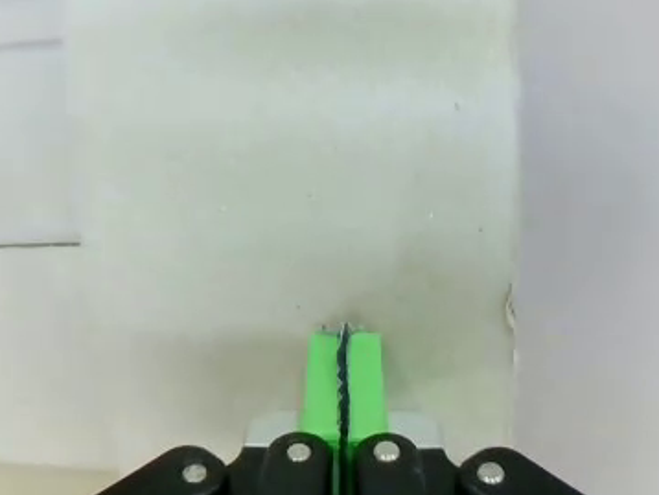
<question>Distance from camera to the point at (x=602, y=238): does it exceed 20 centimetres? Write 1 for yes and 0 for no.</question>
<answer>1</answer>
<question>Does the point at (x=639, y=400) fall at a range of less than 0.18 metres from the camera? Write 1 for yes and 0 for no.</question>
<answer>0</answer>
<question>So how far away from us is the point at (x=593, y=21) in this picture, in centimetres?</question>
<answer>27.1</answer>
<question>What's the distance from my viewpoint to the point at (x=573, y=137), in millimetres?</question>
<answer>285</answer>
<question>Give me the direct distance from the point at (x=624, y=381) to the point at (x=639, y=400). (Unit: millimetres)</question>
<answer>16</answer>
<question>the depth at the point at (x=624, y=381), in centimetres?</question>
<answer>31.8</answer>
